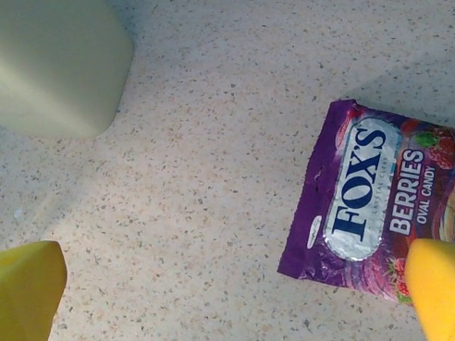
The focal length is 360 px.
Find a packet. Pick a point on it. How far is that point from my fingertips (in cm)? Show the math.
Where the fingertips would meet: pixel (234, 259), depth ≈ 9.3 cm
Packet: pixel (392, 178), depth ≈ 22.4 cm
Forward = object depth - fingertip depth = 22.4 - 9.3 = 13.1 cm
Right of the fingertips ≈ 10.1 cm
Down from the fingertips ≈ -0.1 cm
Straight-line distance = sqrt(forward^2 + right^2 + down^2) = sqrt(13.1^2 + 10.1^2 + (-0.1)^2) = 16.5 cm
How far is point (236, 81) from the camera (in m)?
0.324
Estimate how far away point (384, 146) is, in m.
0.236
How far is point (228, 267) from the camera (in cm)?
25.7
